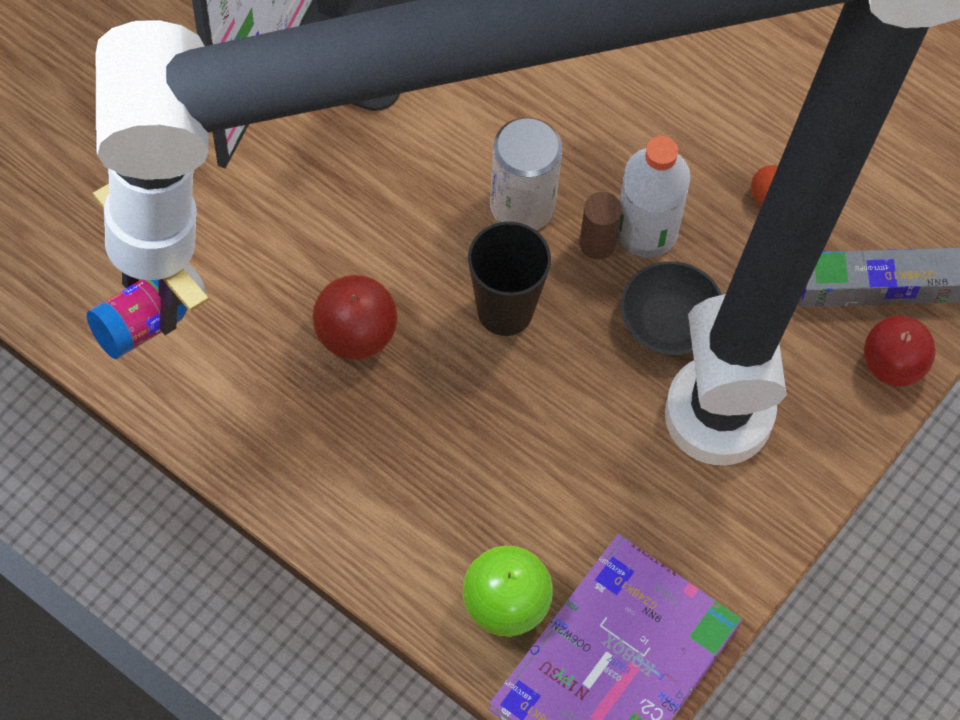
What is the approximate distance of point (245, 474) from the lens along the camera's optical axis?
220.8 cm

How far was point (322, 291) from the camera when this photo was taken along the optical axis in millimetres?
2228

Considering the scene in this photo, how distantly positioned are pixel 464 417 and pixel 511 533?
0.13 metres

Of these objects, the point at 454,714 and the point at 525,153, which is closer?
the point at 525,153

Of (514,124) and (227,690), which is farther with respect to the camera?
(227,690)

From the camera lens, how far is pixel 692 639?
6.985 ft

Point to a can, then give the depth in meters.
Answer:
(525, 172), 2.214 meters

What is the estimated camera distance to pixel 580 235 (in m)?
2.31

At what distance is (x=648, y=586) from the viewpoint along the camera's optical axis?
2.15 meters

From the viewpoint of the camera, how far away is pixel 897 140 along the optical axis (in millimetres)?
2380

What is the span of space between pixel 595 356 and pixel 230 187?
0.41 m

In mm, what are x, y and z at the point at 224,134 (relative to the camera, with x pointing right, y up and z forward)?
(-234, 207, 2131)

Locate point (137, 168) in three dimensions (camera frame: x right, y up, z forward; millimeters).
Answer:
(-249, 139, 1690)

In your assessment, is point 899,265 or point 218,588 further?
point 218,588

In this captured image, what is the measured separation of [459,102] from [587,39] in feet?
2.67

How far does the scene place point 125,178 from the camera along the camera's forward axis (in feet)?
5.68

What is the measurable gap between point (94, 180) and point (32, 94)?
0.399ft

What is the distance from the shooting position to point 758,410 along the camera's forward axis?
2.13 metres
